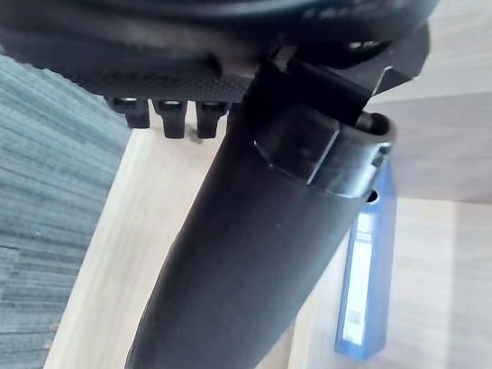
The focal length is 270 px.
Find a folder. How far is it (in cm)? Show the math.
Location: (366, 284)
Opposite edges: (358, 358), (381, 173)
Apparent size = sqrt((381 - 358)^2 + (358 - 173)^2) = 186 px
Real size: about 26.1 cm
Depth = focal length * real size / apparent size = 270 * 26.1 / 186 = 37.9 cm
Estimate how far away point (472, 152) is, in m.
0.367
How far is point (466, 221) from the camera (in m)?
0.504
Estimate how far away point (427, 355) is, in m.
0.470
